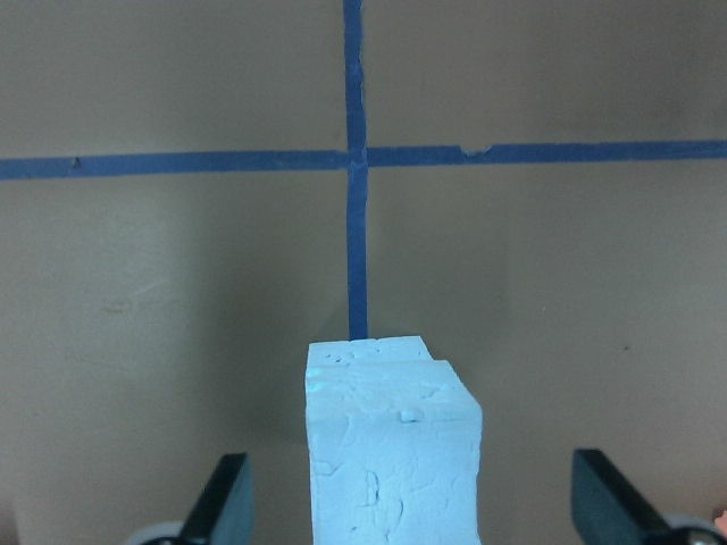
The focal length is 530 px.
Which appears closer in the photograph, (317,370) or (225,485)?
(225,485)

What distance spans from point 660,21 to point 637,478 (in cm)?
27.7

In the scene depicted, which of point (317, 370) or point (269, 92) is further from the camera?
point (269, 92)

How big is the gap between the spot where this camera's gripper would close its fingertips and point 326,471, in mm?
60

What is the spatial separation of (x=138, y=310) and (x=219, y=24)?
0.16m

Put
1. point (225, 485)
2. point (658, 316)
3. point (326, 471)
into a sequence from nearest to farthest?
point (225, 485) < point (326, 471) < point (658, 316)

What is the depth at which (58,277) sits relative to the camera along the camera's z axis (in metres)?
0.28

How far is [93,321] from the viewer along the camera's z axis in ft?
0.95

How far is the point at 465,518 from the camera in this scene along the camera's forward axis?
0.22 meters

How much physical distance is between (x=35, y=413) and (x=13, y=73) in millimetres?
184

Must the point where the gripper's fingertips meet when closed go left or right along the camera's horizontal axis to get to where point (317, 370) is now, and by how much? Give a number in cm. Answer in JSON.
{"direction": "left", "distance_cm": 3.6}

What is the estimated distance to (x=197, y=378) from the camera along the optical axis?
29.9cm

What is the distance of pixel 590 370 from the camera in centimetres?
32.0

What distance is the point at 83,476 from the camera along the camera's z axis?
11.86 inches

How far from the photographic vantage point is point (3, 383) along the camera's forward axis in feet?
0.95

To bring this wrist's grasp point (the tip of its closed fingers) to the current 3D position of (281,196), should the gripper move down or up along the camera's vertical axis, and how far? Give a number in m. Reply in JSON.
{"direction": "up", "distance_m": 0.100}

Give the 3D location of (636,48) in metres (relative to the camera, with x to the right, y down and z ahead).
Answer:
(0.152, -0.127, 0.298)

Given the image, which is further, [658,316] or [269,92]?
[658,316]

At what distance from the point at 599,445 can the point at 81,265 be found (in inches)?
12.74

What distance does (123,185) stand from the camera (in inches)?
11.13

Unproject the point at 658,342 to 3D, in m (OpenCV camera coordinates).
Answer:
(0.178, 0.044, 0.322)

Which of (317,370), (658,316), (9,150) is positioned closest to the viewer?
(317,370)

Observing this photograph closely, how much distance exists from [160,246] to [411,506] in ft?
0.61

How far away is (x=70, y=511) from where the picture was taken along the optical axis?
0.30 meters

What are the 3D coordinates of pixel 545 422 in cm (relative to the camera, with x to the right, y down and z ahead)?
(10.9, 9.3, 32.2)

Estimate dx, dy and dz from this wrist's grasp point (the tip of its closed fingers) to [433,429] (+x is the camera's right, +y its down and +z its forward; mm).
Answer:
(14, 6, 52)

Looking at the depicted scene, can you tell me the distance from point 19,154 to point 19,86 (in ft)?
0.12
